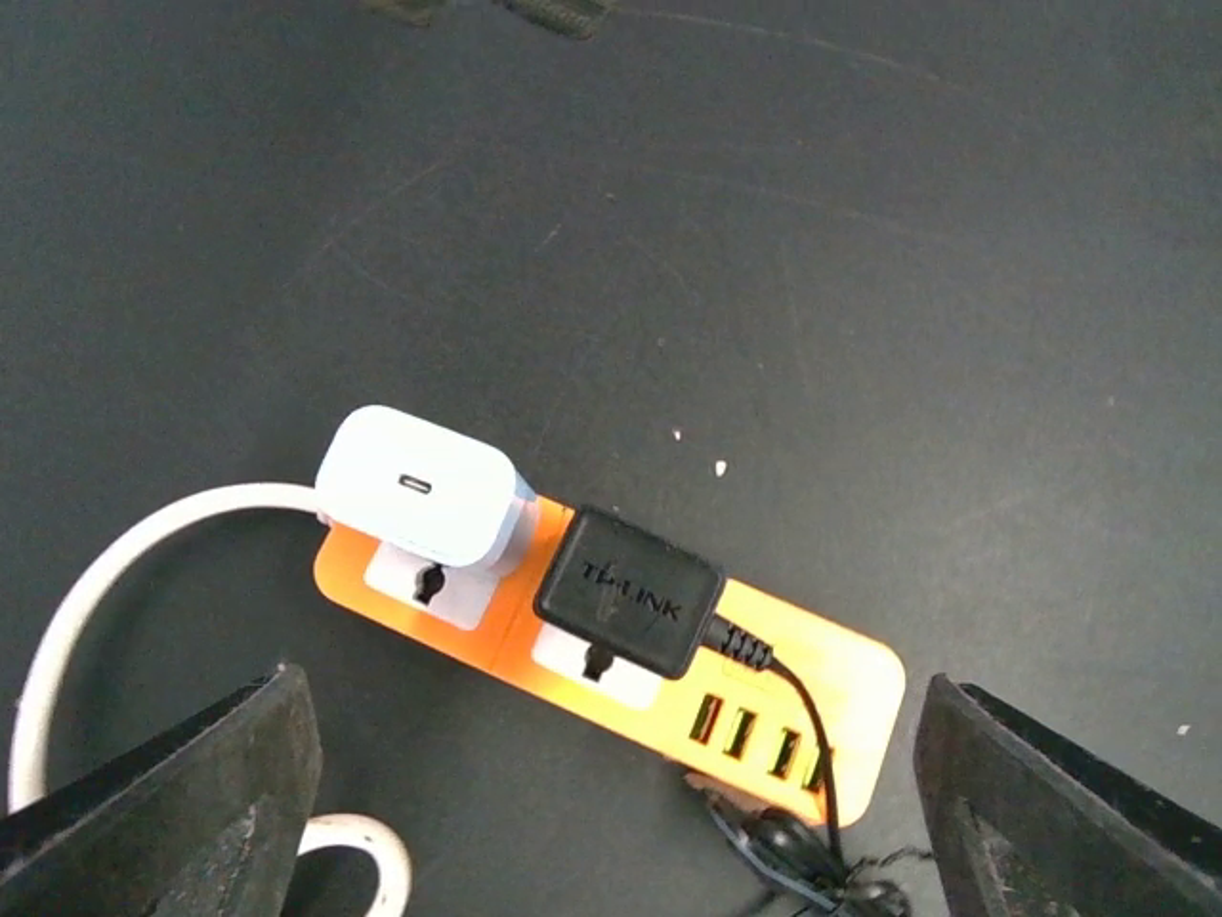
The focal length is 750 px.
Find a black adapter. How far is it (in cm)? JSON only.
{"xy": [625, 591], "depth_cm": 15.4}
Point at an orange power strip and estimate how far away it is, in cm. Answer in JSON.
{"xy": [728, 721], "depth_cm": 19.3}
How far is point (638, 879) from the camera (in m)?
0.21
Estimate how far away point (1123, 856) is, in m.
0.06
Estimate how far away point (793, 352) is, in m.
0.25
